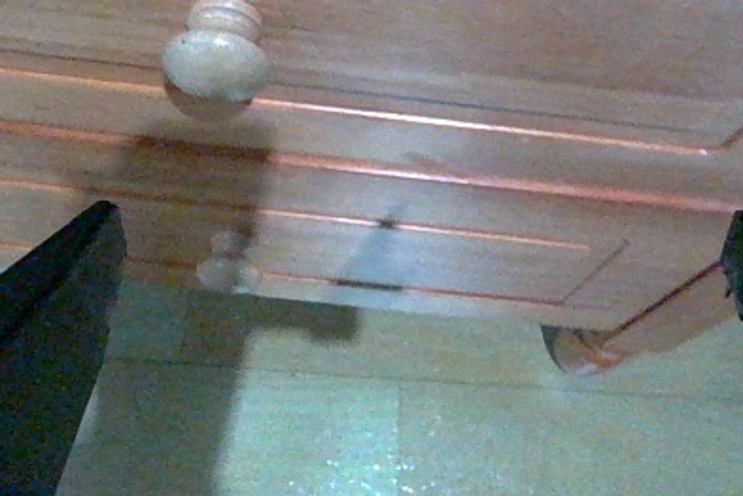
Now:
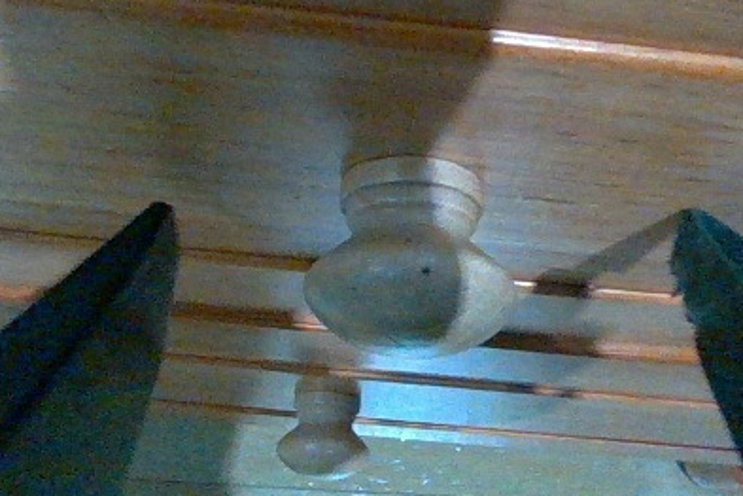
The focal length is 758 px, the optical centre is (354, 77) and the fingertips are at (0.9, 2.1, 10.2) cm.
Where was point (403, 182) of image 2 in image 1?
[213, 6]
